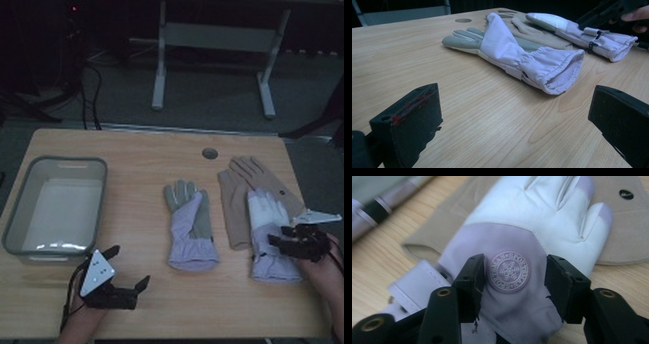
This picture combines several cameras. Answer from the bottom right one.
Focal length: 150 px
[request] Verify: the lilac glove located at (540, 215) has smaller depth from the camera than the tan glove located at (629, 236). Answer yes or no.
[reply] Yes.
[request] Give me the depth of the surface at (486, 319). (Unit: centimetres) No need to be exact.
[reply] 9 cm.
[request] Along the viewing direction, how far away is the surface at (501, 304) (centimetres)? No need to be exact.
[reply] 10 cm.
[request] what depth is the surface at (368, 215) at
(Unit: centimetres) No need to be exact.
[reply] 15 cm.
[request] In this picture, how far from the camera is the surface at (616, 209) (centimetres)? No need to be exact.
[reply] 15 cm.
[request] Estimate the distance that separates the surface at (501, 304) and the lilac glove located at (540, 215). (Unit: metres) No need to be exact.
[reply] 0.07 m.
